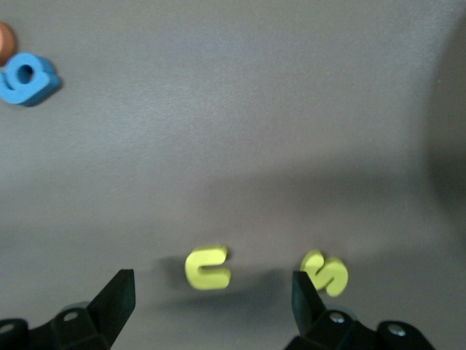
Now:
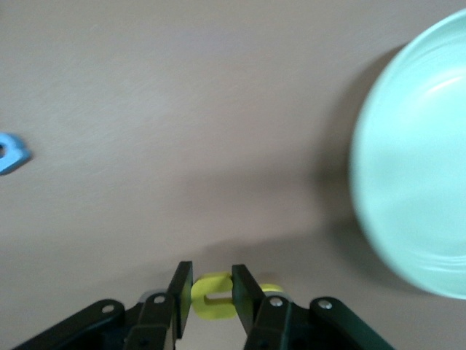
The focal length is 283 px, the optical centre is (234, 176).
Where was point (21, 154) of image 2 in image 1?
[49, 80]
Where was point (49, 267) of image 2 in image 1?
[76, 217]
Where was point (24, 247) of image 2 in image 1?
[51, 192]
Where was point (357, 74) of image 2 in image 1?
out of view
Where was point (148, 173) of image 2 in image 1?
[191, 106]
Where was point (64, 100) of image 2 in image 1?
[97, 15]
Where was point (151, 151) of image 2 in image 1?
[195, 77]
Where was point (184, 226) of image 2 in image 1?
[233, 176]
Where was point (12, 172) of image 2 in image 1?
[40, 103]
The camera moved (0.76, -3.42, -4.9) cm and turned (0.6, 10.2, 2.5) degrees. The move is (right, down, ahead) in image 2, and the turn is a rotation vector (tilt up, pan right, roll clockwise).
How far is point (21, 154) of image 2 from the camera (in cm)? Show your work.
Match in image 1: (49, 80)
Lens distortion: small
Without the rotation = (49, 80) rotated by (-0.6, -10.2, -2.5) degrees = (-37, 79)
Parallax in y = 79 - 154 = -75 px
Pixels from centre = 79 - 176 = -97 px
Depth = (focal length × move down - pixels from centre × move ahead) / parallax = (283 × (-3.42) - (-97) × (-4.9)) / (-75) = (-967.86 - 475.3) / (-75) = -1443.16 / (-75) = 19.2 cm
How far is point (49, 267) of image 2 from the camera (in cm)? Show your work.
Match in image 1: (76, 217)
Lens distortion: small
Without the rotation = (76, 217) rotated by (-0.6, -10.2, -2.5) degrees = (4, 234)
Parallax in x = 4 - 49 = -45 px
Pixels from centre = 4 - 234 = -230 px
Depth = (focal length × move right - pixels from centre × move ahead) / parallax = (283 × 0.76 - (-230) × (-4.9)) / (-45) = (215.08 - 1127) / (-45) = -911.92 / (-45) = 20.3 cm
